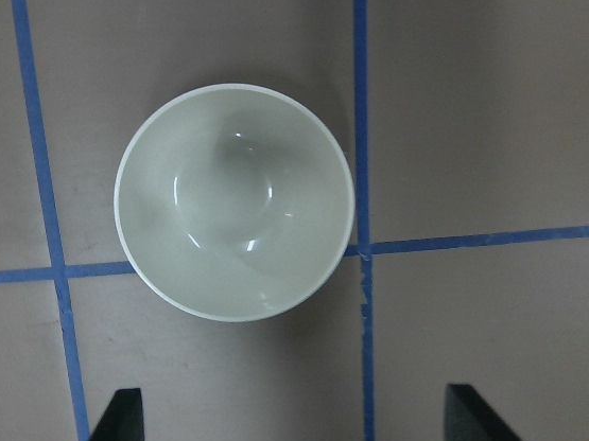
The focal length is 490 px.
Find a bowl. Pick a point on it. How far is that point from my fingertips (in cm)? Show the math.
Where the fingertips would meet: at (290, 396), depth ≈ 16.0 cm
Bowl: at (236, 203), depth ≈ 30.4 cm
Ahead = object depth − fingertip depth = 30.4 − 16.0 = 14.4 cm
Right of the fingertips ≈ -2.2 cm
Down from the fingertips ≈ -6.8 cm
Distance = √(ahead² + right² + down²) = √(14.4² + (-2.2)² + (-6.8)²) = 16.1 cm
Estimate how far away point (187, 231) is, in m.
0.305
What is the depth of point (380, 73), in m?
0.309
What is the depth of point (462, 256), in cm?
33.0
